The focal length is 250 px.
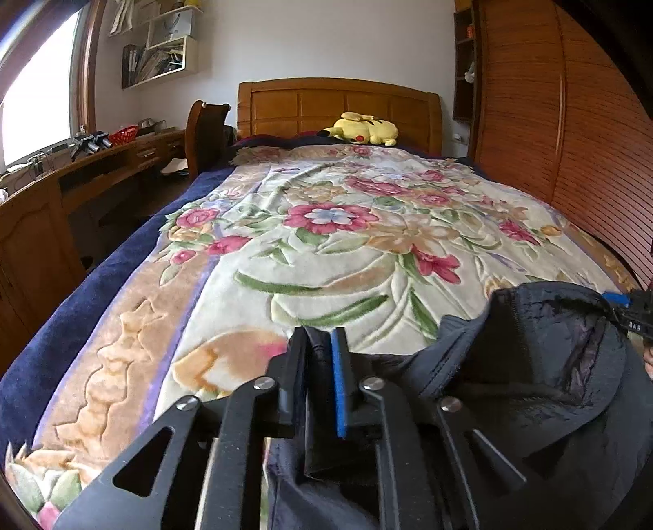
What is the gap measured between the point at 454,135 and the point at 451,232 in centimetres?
163.0

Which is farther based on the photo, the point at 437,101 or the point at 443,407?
the point at 437,101

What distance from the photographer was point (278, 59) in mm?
1224

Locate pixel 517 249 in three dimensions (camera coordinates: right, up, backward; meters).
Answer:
(0.456, 0.056, -0.453)

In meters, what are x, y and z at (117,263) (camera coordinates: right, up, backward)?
(-0.388, 0.020, -0.370)

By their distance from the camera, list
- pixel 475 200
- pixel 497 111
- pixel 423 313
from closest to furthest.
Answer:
1. pixel 423 313
2. pixel 475 200
3. pixel 497 111

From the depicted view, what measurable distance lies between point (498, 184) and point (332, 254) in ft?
3.140

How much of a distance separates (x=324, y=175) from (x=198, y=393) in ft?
2.708

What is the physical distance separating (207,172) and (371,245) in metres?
0.831

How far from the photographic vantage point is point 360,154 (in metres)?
1.221

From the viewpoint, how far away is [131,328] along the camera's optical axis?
0.253m

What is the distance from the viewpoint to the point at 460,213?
606 mm

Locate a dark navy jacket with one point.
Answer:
[531, 367]

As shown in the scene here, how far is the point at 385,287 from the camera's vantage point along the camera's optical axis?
33.9cm

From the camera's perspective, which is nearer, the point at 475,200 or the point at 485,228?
the point at 485,228

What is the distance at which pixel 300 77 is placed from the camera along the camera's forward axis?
1314mm

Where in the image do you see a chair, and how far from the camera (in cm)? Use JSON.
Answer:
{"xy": [208, 130], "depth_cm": 92.8}

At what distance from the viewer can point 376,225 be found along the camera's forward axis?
1.670 feet

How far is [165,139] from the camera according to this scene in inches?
46.46

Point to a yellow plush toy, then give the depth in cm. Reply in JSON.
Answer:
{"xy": [363, 128], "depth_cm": 127.7}

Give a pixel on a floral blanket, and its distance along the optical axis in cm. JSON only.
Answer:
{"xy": [326, 244], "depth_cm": 43.1}

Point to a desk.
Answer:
(81, 171)
